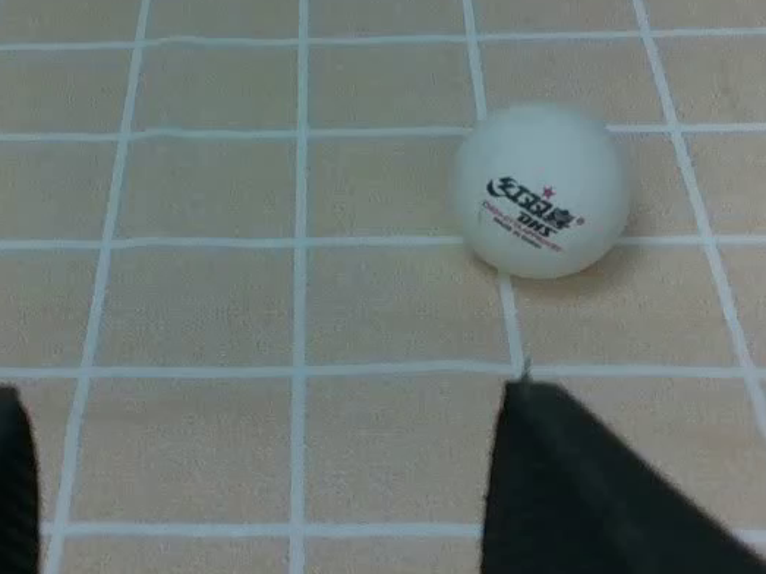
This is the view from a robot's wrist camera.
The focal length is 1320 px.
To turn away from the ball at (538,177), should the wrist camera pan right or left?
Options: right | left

left

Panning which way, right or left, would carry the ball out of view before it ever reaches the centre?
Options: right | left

left

